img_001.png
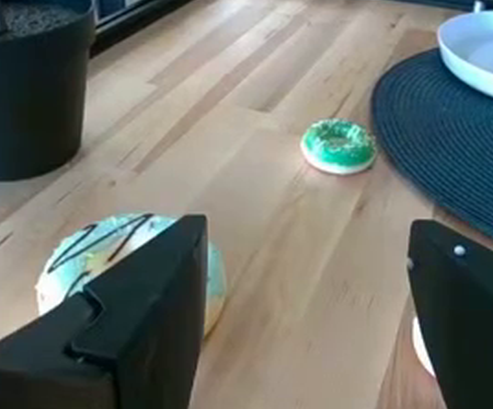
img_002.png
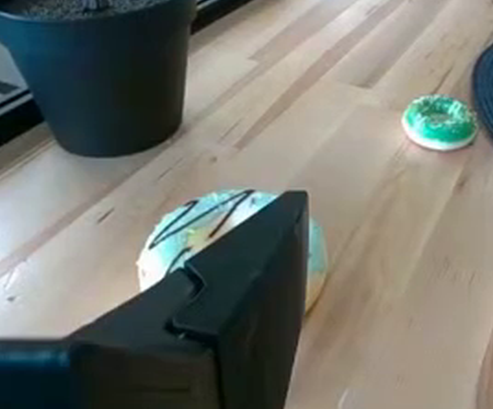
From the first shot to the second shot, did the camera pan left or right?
Left.
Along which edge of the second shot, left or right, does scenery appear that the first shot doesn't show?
Left.
